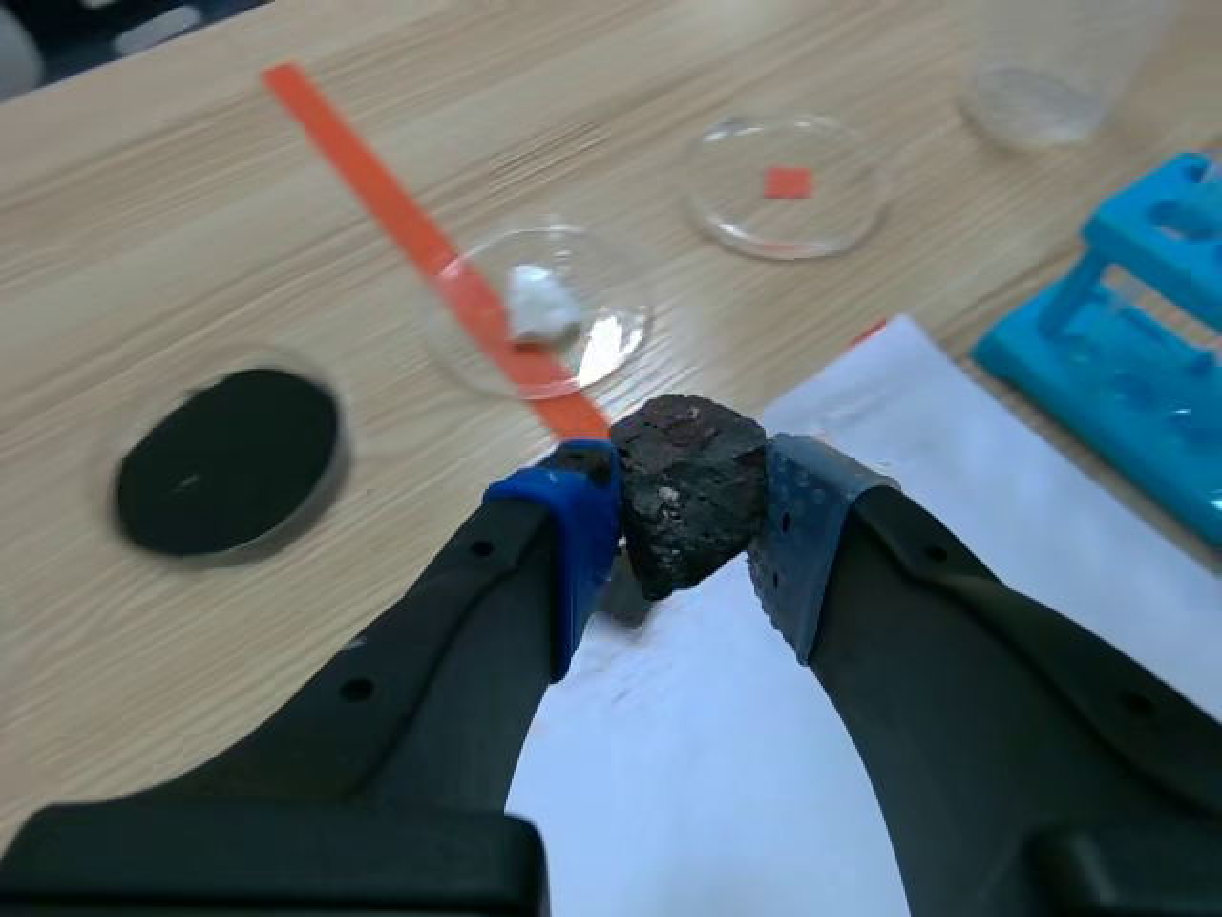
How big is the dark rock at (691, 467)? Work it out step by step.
Physical size ~ 3.1 cm
Edge pixels: (683, 395), (704, 578)
Apparent size = sqrt((704 - 683)**2 + (578 - 395)**2) = 184 px
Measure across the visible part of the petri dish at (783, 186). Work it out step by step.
Physical size ~ 9.2 cm
Edge pixels: (682, 187), (888, 187)
Apparent size = 888 - 682 = 206 px
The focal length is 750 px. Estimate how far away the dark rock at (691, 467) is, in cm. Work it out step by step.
Distance = focal length * physical size / apparent size = 750 * 3.1 / 184 = 12.6 cm
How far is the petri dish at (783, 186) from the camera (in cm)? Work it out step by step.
Distance = focal length * physical size / apparent size = 750 * 9.2 / 206 = 33.5 cm
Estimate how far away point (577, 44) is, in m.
0.398
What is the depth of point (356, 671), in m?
0.074
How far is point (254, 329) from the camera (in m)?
0.303
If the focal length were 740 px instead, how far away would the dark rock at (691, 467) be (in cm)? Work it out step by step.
Distance = focal length * physical size / apparent size = 740 * 3.1 / 184 = 12.5 cm
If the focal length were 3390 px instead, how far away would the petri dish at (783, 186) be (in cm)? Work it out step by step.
Distance = focal length * physical size / apparent size = 3390 * 9.2 / 206 = 151.4 cm
